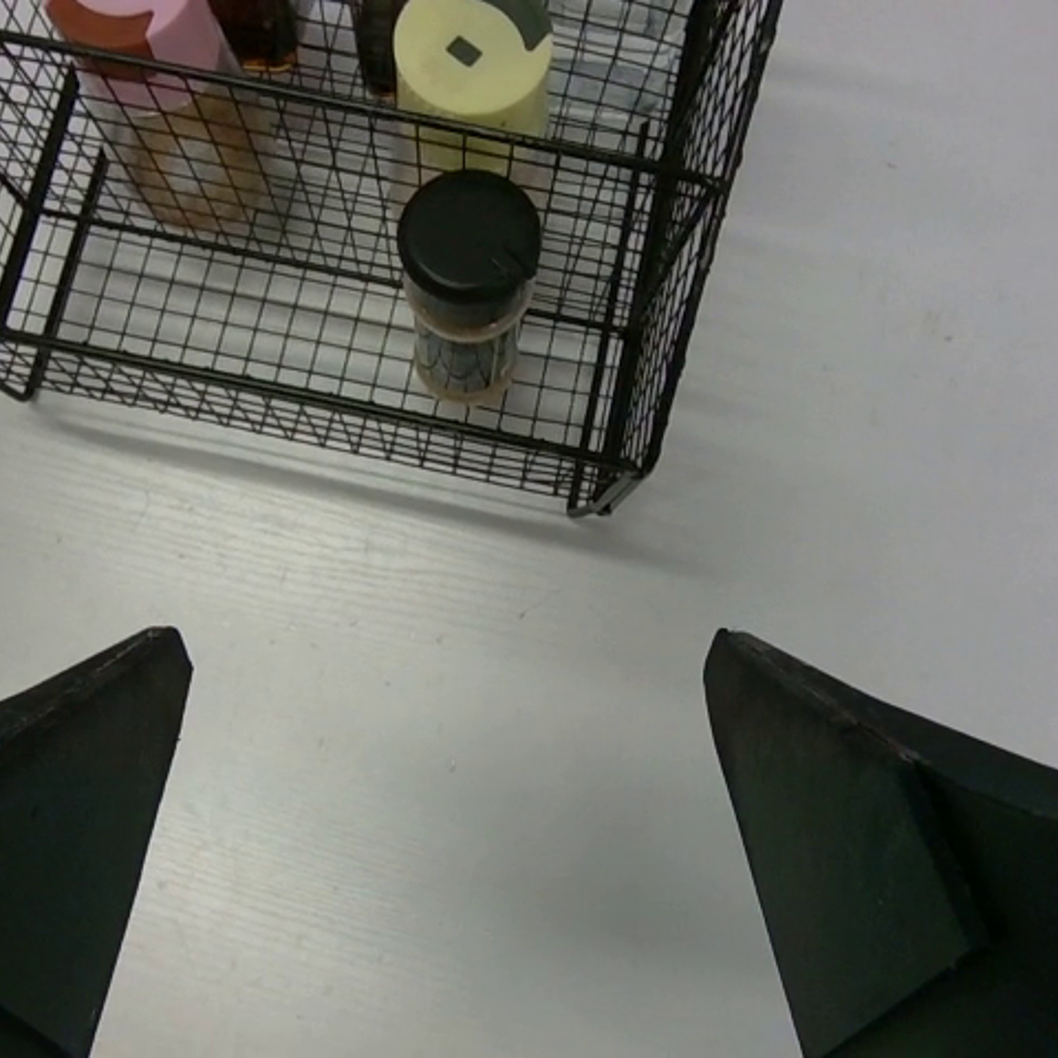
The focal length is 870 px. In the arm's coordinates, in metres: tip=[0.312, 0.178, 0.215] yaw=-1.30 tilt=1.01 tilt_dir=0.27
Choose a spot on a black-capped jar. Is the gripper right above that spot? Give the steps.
Black-capped jar: pixel (468, 276)
Spot straight below the gripper: (450, 658)
Offset right in the image ≈ 0.007 m
Offset up in the image ≈ 0.103 m
Image right, in the arm's axes = (cos(yaw), sin(yaw)) = (cos(-1.30), sin(-1.30)) = (0.267, -0.964)
Image up, in the arm's axes = (-sin(yaw), cos(yaw)) = (0.964, 0.267)
Move = offset right · image right + offset up · image up = 0.007 · (0.267, -0.964) + 0.103 · (0.964, 0.267) = (0.101, 0.021) m
New position = tip + move = (0.312, 0.178) + (0.101, 0.021) = (0.413, 0.199) m
Distance to move = √(0.101² + 0.021²) = 0.103 m
Lined up (within 0.02 m)? 0.103 ≥ 0.02, so no
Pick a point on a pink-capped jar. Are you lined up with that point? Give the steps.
Pink-capped jar: pixel (162, 100)
Spot straight below the gripper: (450, 658)
Offset right in the image ≈ -0.089 m
Offset up in the image ≈ 0.173 m
Image right, in the arm's axes = (cos(yaw), sin(yaw)) = (cos(-1.30), sin(-1.30)) = (0.267, -0.964)
Image up, in the arm's axes = (-sin(yaw), cos(yaw)) = (0.964, 0.267)
Move = offset right · image right + offset up · image up = -0.089 · (0.267, -0.964) + 0.173 · (0.964, 0.267) = (0.143, 0.132) m
New position = tip + move = (0.312, 0.178) + (0.143, 0.132) = (0.455, 0.310) m
Distance to move = √(0.143² + 0.132²) = 0.195 m
Lined up (within 0.02 m)? 0.195 ≥ 0.02, so no
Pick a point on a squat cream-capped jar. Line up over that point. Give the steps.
Squat cream-capped jar: pixel (474, 69)
Spot straight below the gripper: (450, 658)
Offset right in the image ≈ 0.010 m
Offset up in the image ≈ 0.165 m
Image right, in the arm's axes = (cos(yaw), sin(yaw)) = (cos(-1.30), sin(-1.30)) = (0.267, -0.964)
Image up, in the arm's axes = (-sin(yaw), cos(yaw)) = (0.964, 0.267)
Move = offset right · image right + offset up · image up = 0.010 · (0.267, -0.964) + 0.165 · (0.964, 0.267) = (0.162, 0.034) m
New position = tip + move = (0.312, 0.178) + (0.162, 0.034) = (0.474, 0.212) m
Distance to move = √(0.162² + 0.034²) = 0.166 m
Lined up to begin with (within 0.02 m)? 0.166 ≥ 0.02, so no
